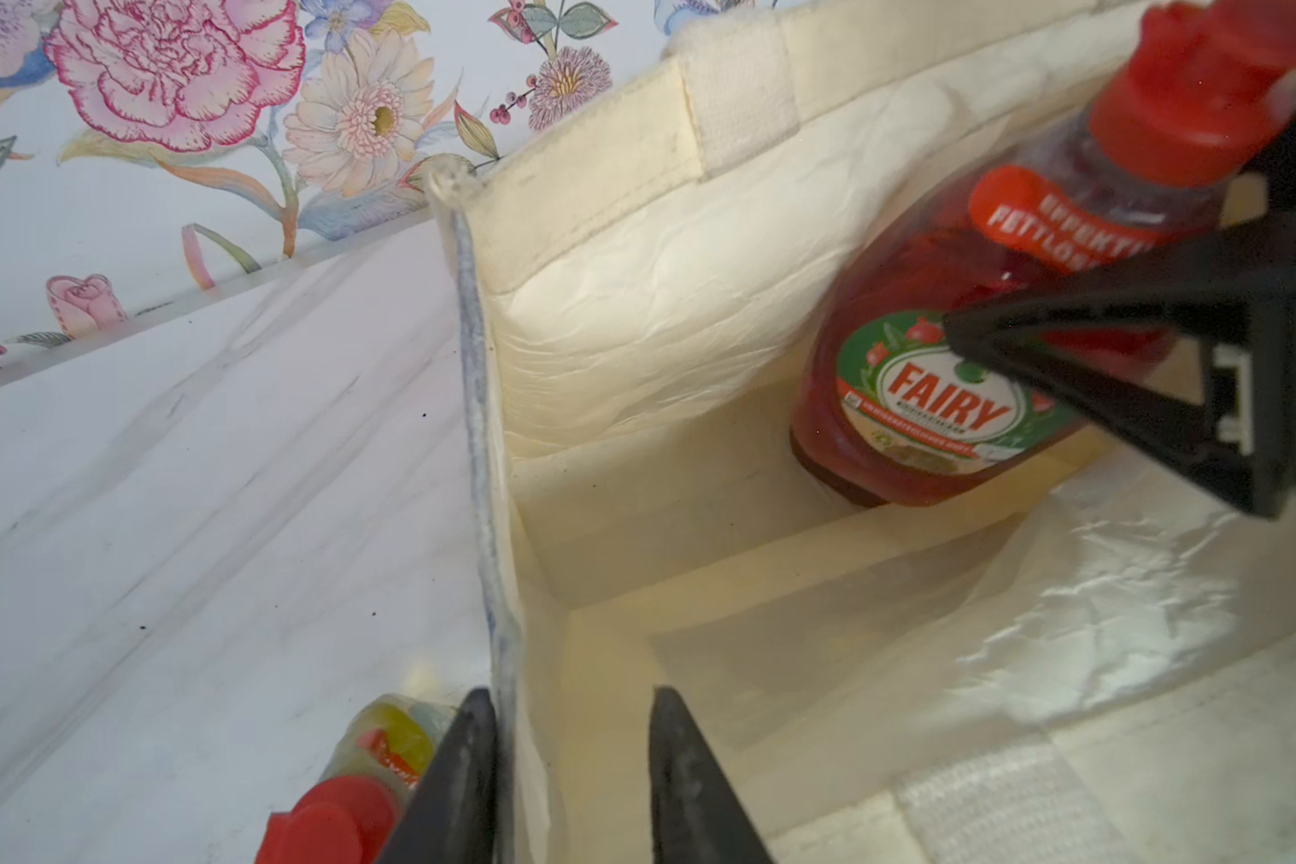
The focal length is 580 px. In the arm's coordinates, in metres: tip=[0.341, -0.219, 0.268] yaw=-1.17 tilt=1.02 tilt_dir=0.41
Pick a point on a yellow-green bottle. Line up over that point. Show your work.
Yellow-green bottle: pixel (321, 849)
Spot straight below the gripper: (586, 762)
Offset right in the picture ≈ -0.059 m
Offset up in the picture ≈ -0.019 m
Picture right, in the arm's axes = (cos(yaw), sin(yaw)) = (cos(-1.17), sin(-1.17)) = (0.390, -0.921)
Picture up, in the arm's axes = (-sin(yaw), cos(yaw)) = (0.921, 0.390)
Move = offset right × picture right + offset up × picture up = -0.059 × (0.390, -0.921) + (-0.019) × (0.921, 0.390) = (-0.041, 0.047) m
Target = tip + move = (0.341, -0.219) + (-0.041, 0.047) = (0.300, -0.172) m
Distance to move = √((-0.041)² + 0.047²) = 0.062 m
Lined up to begin with (within 0.02 m)? 0.062 ≥ 0.02, so no
